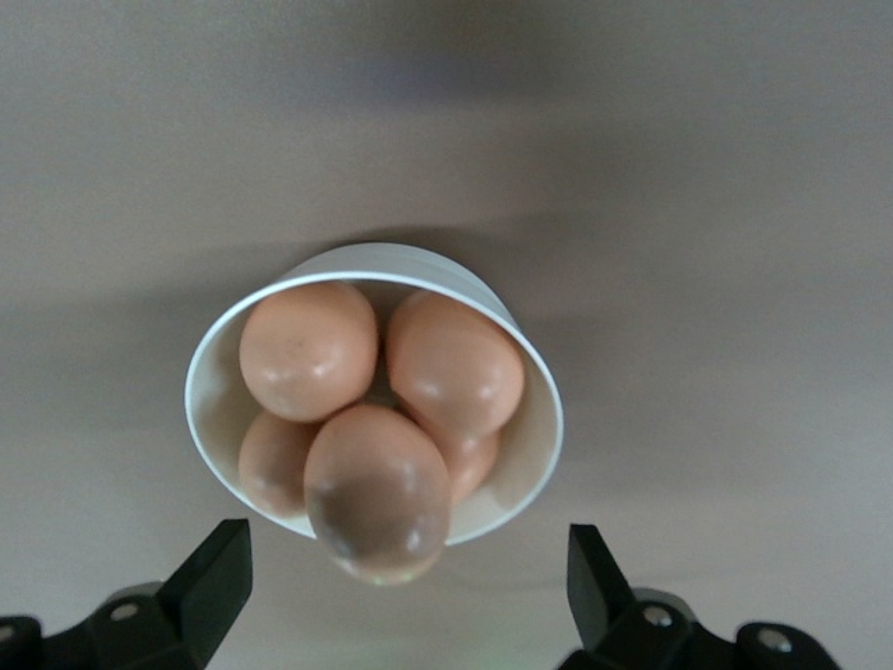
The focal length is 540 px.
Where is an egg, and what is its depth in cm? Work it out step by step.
Pixel: (377, 492)
Opposite edges: (378, 406), (378, 584)
Apparent span = 584 - 406 = 178 px
True span: about 5.1 cm
Distance from the camera = focal length * true span / apparent span = 540 * 5.1 / 178 = 15.5 cm
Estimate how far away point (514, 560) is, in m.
0.289
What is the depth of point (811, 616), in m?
0.317
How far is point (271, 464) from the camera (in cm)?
17.6
